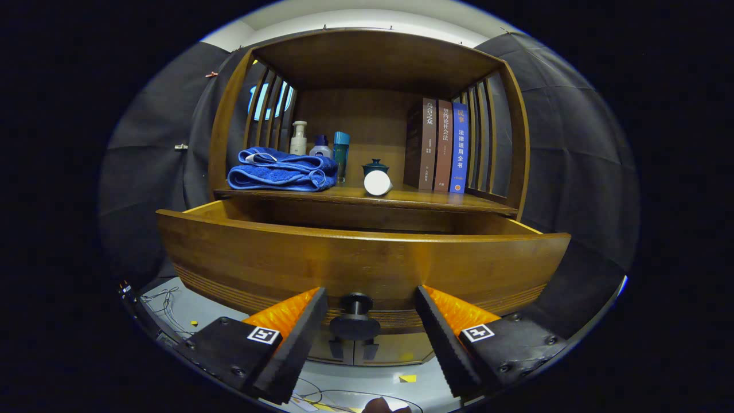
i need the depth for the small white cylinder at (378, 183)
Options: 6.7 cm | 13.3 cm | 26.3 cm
26.3 cm
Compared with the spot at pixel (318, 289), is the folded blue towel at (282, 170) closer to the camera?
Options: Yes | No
No
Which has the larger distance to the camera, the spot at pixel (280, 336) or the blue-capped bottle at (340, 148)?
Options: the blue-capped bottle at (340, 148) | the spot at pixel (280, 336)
the blue-capped bottle at (340, 148)
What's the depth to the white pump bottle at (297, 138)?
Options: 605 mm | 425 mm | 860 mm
425 mm
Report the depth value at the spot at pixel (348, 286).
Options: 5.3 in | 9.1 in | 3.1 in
5.3 in
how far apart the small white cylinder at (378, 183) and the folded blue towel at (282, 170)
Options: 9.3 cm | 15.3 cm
15.3 cm
